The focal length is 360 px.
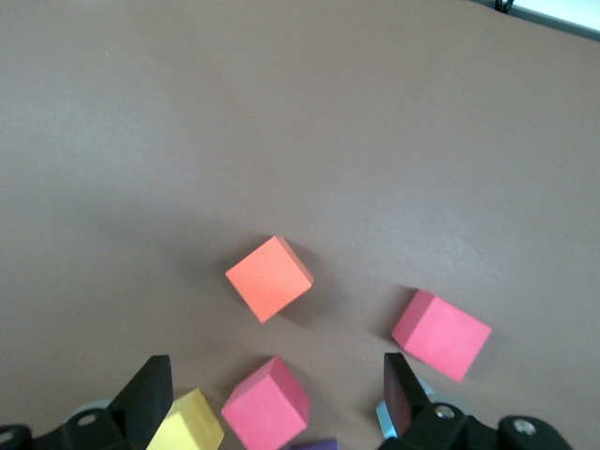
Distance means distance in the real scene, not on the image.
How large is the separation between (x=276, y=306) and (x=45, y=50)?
1.350 feet

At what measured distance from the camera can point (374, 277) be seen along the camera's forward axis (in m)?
0.396

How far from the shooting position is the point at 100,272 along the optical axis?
0.414 m

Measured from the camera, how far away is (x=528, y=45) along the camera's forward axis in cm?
39.6

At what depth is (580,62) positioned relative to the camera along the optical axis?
39.2cm

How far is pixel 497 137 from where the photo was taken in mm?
394

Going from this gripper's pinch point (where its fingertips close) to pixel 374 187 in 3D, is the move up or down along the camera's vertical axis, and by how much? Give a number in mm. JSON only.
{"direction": "up", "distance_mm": 103}

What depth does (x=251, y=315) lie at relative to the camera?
40.2 cm

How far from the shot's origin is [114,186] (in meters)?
0.417

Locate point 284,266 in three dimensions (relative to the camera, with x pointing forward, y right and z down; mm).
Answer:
(337, -16, 37)

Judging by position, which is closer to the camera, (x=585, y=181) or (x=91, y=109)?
(x=585, y=181)

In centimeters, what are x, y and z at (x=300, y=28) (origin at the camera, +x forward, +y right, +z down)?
(41.2, -0.2, -22.6)

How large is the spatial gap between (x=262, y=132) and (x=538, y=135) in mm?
302

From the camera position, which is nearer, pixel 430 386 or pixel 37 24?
pixel 430 386

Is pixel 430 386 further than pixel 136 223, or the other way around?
pixel 136 223

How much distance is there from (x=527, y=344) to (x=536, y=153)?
206 mm

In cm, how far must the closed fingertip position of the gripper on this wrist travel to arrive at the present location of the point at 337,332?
24.4

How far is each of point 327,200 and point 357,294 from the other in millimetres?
109

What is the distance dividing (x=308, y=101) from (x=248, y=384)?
12.13 inches

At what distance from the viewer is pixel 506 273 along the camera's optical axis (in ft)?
1.270

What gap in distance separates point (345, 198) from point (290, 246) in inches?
3.18

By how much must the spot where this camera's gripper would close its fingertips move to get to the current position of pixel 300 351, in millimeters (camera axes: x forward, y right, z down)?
(234, 9, 77)

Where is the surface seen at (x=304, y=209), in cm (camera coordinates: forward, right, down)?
(40.4, 0.2, -1.9)

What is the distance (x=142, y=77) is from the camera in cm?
42.1

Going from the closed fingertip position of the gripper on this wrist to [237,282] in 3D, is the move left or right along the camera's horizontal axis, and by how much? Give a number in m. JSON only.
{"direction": "left", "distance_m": 0.049}
